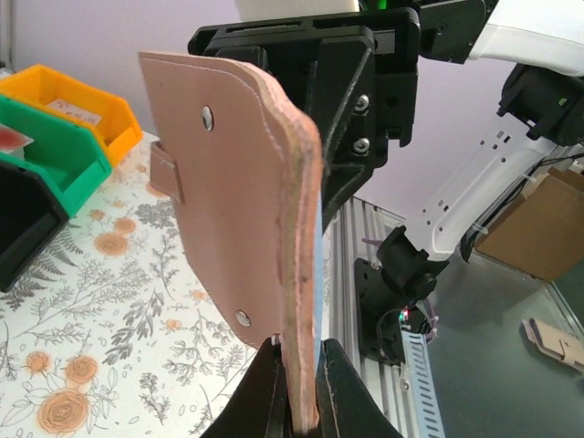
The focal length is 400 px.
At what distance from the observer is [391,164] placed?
0.83 meters

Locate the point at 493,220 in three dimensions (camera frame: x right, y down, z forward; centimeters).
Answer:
(45.1, 0.3, 87.7)

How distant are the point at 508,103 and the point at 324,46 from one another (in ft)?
1.22

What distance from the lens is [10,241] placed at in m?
0.45

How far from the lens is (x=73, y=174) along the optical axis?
56.6 cm

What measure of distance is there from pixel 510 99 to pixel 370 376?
38.2 centimetres

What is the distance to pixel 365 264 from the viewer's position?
69.0cm

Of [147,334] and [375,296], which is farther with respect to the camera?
[375,296]

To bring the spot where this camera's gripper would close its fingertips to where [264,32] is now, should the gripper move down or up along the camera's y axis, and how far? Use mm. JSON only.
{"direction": "up", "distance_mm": 113}

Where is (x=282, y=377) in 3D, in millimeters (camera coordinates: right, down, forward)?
(-2, 29, 72)

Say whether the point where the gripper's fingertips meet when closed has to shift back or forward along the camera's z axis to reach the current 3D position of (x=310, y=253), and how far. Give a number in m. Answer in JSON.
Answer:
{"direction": "back", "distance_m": 0.028}

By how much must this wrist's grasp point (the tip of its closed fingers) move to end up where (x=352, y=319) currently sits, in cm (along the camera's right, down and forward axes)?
(8.9, 11.7, 49.8)

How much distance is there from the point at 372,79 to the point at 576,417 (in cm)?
74.5

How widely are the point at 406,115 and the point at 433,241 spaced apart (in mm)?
357

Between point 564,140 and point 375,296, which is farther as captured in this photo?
point 375,296

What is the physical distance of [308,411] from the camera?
0.07 meters

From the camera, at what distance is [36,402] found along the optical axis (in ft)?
1.15

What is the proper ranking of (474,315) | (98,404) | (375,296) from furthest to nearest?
(474,315)
(375,296)
(98,404)

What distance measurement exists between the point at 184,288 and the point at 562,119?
468 millimetres

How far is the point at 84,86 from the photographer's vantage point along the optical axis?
0.62 metres

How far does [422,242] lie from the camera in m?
0.52

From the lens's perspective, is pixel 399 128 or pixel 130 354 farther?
pixel 130 354

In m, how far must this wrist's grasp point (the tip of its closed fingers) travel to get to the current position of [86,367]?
0.38

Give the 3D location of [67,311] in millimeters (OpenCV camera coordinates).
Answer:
(-241, 99, 423)

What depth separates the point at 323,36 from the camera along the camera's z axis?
0.501 ft

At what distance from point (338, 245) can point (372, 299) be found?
14.8 centimetres

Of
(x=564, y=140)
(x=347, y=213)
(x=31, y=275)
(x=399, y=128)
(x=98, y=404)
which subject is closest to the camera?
(x=399, y=128)
